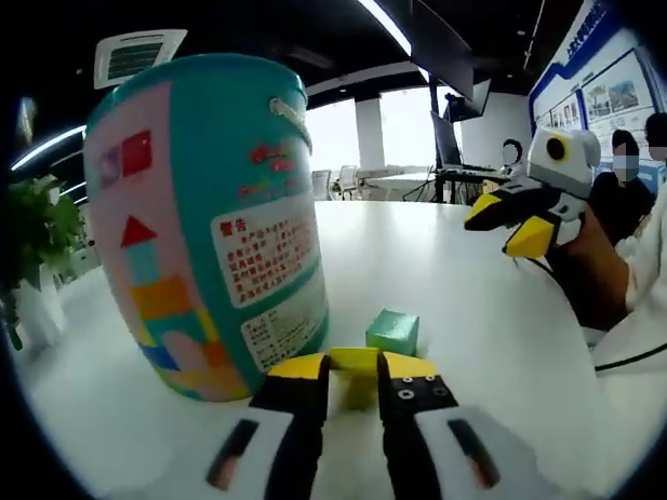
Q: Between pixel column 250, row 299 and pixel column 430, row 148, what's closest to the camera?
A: pixel column 250, row 299
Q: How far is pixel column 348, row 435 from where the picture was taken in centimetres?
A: 9.6
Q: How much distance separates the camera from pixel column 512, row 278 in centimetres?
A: 21.7
